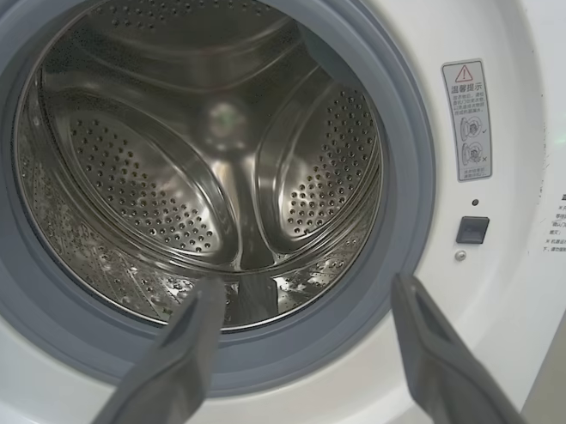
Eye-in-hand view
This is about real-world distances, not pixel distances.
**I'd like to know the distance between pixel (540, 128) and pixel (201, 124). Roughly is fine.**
About 44 cm, straight-line.

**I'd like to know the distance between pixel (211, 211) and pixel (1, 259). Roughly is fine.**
About 37 cm, straight-line.

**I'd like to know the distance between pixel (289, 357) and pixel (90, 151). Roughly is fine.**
About 39 cm, straight-line.

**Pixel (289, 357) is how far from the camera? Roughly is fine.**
Its depth is about 35 cm.

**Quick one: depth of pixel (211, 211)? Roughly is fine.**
Close to 66 cm.

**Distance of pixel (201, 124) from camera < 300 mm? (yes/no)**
no

